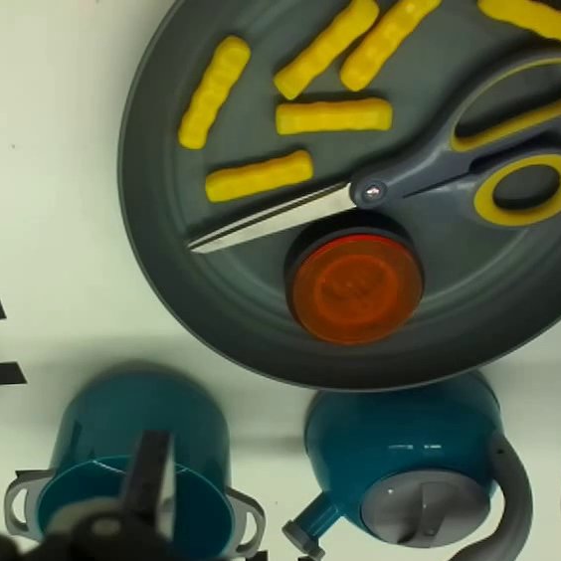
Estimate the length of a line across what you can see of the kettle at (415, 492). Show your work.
Actual size ~ 12.6 cm
Opposite edges: (305, 507), (527, 478)
Size in the image = sqrt((527 - 305)**2 + (507 - 478)**2) = 224 px
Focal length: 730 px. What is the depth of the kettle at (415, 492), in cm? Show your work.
Depth = focal length * actual size / size in the image = 730 * 12.6 / 224 = 41.1 cm
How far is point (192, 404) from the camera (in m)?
0.44
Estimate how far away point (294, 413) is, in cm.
47.3
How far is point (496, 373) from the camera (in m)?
0.45
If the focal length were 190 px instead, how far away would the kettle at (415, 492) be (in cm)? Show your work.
Depth = focal length * actual size / size in the image = 190 * 12.6 / 224 = 10.7 cm
